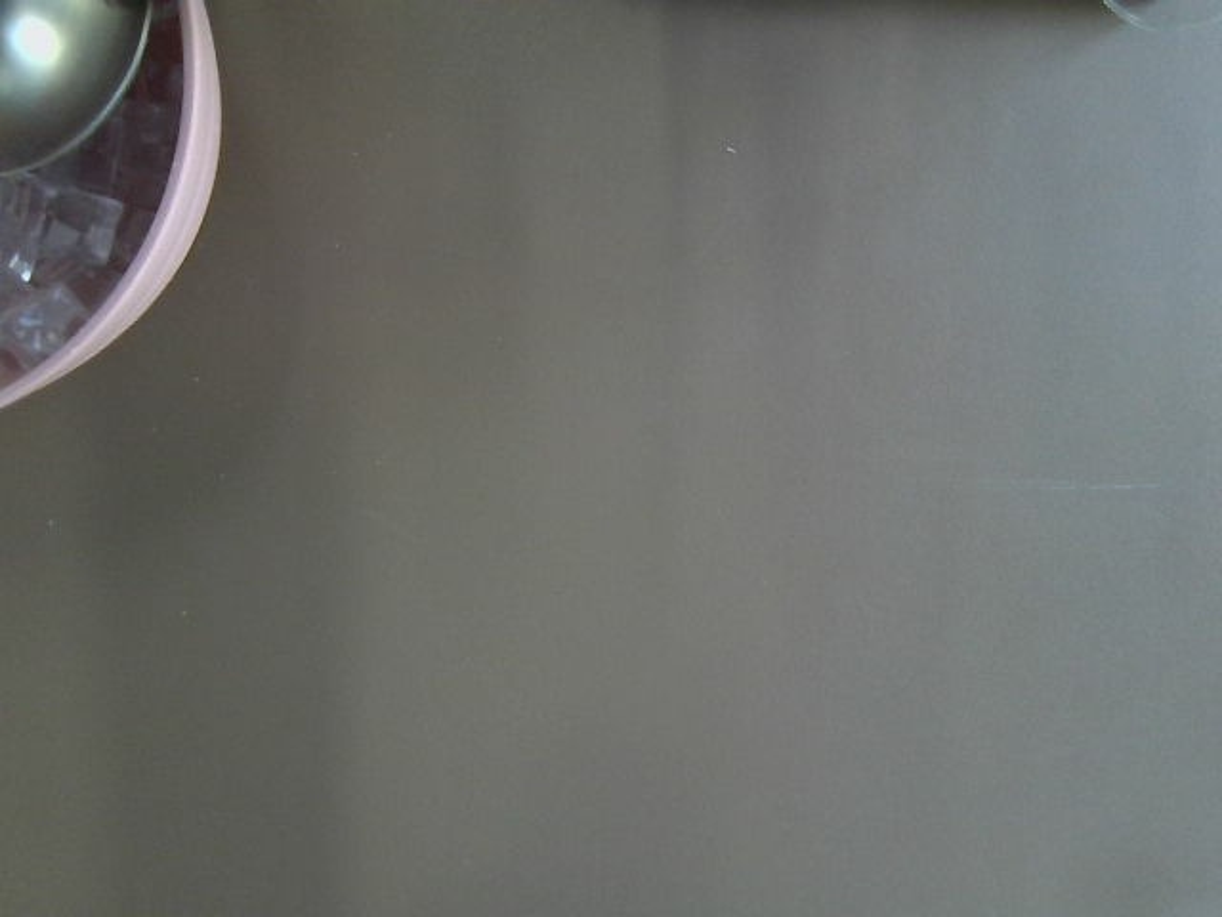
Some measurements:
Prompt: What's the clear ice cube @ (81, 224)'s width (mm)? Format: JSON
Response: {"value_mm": 20}

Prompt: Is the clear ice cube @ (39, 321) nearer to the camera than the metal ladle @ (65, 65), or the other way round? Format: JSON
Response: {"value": "metal ladle"}

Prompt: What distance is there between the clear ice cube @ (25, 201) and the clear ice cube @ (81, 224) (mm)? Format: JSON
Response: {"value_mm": 17}

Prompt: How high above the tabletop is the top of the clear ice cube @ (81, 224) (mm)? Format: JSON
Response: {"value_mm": 61}

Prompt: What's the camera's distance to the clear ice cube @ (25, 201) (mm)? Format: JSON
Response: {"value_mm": 254}

